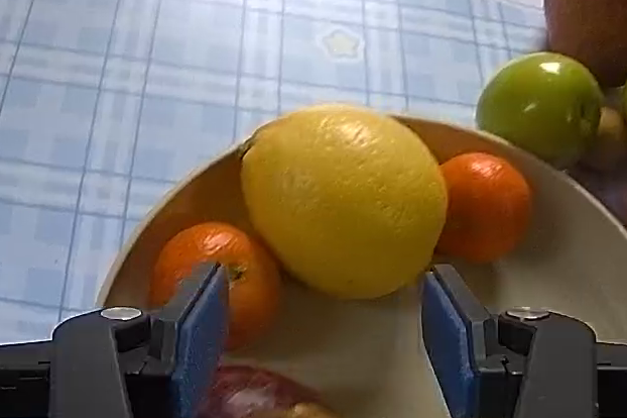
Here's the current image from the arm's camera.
Suppose someone exchanges the positions of the lemon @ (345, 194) and the apple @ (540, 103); where would the lemon sit relative to the apple in the photo, left or right?
A: left
B: right
B
Want the cream plate @ (575, 263) closer to the image centre? Push it from which side, right or left?
A: right
B: left
A
Told to pick the object farther left in the photo, which should the robot choose: the lemon or the apple?
A: the lemon
B: the apple
A
Tapping the cream plate @ (575, 263) on its left edge sends it which way, toward the centre or away from the centre of the image?
A: away from the centre
B: toward the centre
A
In a coordinate system for this image where y increases upward, would the apple get a higher y value than the lemon?
A: yes
B: no
A
